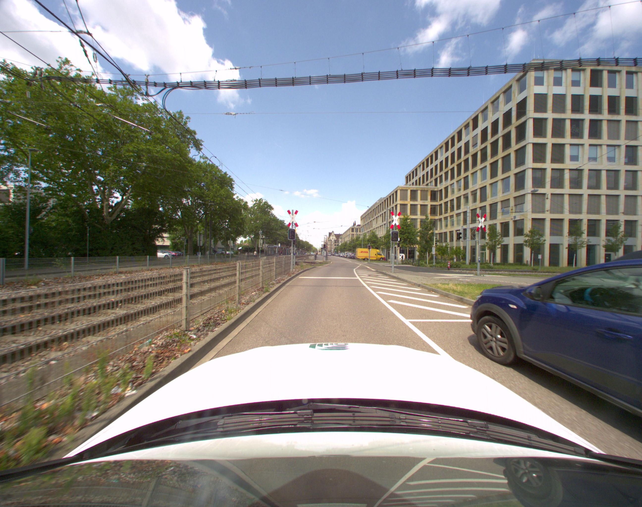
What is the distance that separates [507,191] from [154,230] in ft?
177

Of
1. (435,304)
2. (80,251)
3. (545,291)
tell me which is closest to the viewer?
(545,291)

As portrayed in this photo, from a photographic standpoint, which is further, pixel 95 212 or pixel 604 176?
pixel 604 176

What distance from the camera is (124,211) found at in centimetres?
2650

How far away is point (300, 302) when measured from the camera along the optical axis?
23.6ft

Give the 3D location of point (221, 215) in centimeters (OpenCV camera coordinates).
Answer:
(-1840, -636, 4234)

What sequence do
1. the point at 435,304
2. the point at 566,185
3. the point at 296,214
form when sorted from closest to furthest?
1. the point at 435,304
2. the point at 296,214
3. the point at 566,185

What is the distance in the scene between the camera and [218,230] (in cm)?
5412

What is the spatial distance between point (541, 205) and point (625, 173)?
13.5 metres

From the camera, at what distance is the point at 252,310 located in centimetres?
593

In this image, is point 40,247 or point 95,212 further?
point 95,212

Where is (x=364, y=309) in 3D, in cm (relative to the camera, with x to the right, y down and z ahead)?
(103, 148, 626)

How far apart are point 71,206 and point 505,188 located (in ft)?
190

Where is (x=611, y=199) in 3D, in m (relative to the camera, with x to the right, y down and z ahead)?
(42.98, -7.74, 36.10)

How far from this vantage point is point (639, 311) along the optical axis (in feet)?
6.38

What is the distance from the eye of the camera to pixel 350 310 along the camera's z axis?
6236 millimetres

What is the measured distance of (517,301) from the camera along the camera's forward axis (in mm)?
3014

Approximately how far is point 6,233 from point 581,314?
92.3 ft

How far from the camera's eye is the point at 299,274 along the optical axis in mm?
15613

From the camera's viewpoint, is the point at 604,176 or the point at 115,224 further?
the point at 604,176

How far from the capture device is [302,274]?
636 inches

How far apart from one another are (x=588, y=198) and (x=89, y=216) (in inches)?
2490

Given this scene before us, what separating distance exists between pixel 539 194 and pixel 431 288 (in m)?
39.3
